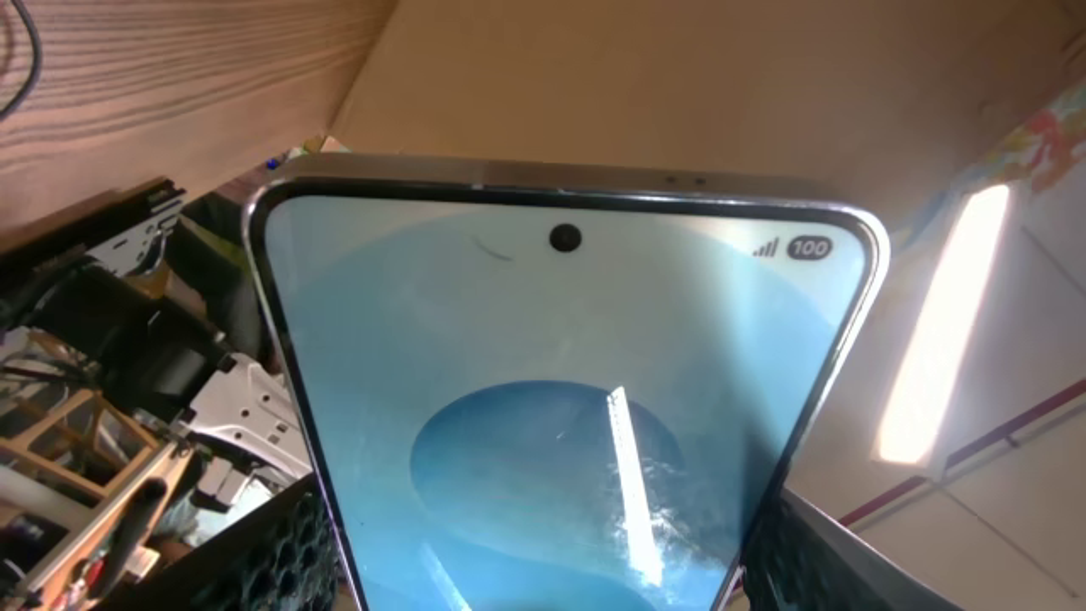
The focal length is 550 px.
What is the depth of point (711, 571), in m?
0.091
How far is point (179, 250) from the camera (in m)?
1.578
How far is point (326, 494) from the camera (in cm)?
8.7
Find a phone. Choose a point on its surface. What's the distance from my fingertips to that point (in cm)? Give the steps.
Where the fingertips would meet: at (538, 501), depth ≈ 9.5 cm
Phone: at (564, 330), depth ≈ 6.7 cm
Forward = object depth - fingertip depth = 6.7 - 9.5 = -2.8 cm
Right of the fingertips ≈ 0.3 cm
Down from the fingertips ≈ -3.1 cm
Total distance = √(forward² + right² + down²) = √((-2.8)² + 0.3² + (-3.1)²) = 4.2 cm
